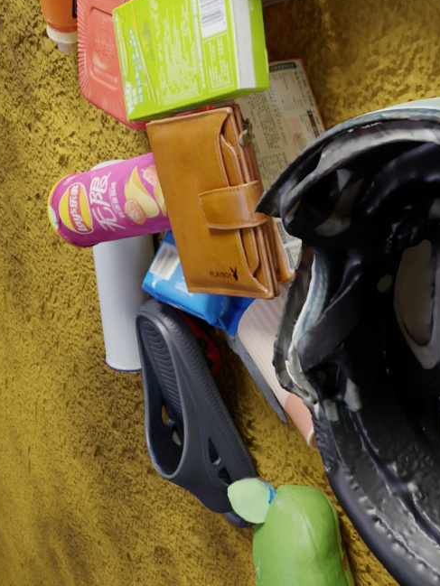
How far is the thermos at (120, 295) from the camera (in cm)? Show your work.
Edge pixels: (122, 238), (122, 372)
Actual size parallel to the image plane ≈ 14.3 cm
Apparent size = 372 - 238 = 134 px
Focal length ≈ 830 px
Distance = focal length * actual size / apparent size = 830 * 14.3 / 134 = 88.6 cm
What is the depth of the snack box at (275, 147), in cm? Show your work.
Edge pixels: (236, 98), (296, 267)
Actual size parallel to the image plane ≈ 12.7 cm
Apparent size = sqrt((296 - 236)^2 + (267 - 98)^2) = 179 px
Distance = focal length * actual size / apparent size = 830 * 12.7 / 179 = 58.9 cm
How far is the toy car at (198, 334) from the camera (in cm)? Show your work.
Edge pixels: (172, 307), (214, 375)
Actual size parallel to the image plane ≈ 8.2 cm
Apparent size = sqrt((214 - 172)^2 + (375 - 307)^2) = 80 px
Distance = focal length * actual size / apparent size = 830 * 8.2 / 80 = 85.1 cm
